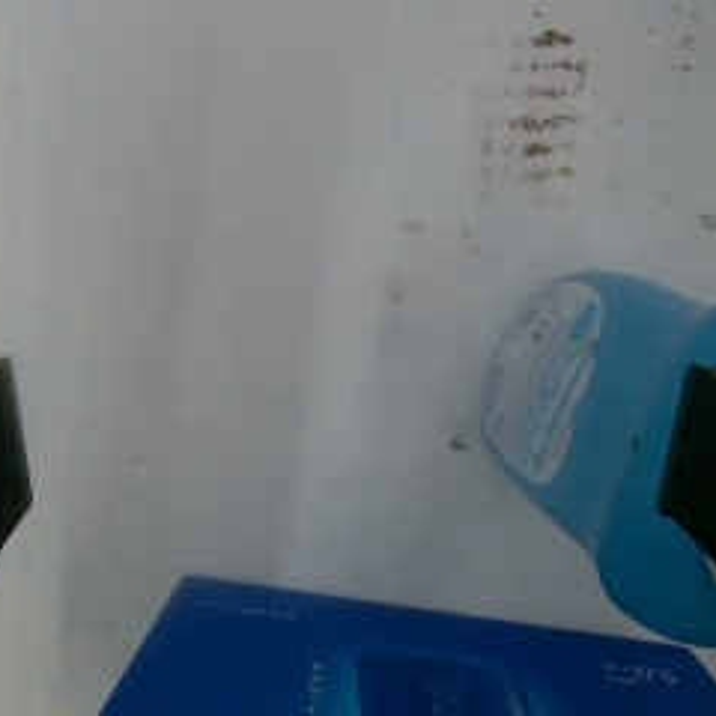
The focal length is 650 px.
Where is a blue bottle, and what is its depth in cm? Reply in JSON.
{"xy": [610, 335], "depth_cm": 18.8}
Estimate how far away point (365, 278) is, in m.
0.30
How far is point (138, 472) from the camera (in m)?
0.33
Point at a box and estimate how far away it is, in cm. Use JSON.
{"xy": [252, 648], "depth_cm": 27.1}
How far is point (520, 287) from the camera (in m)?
0.29
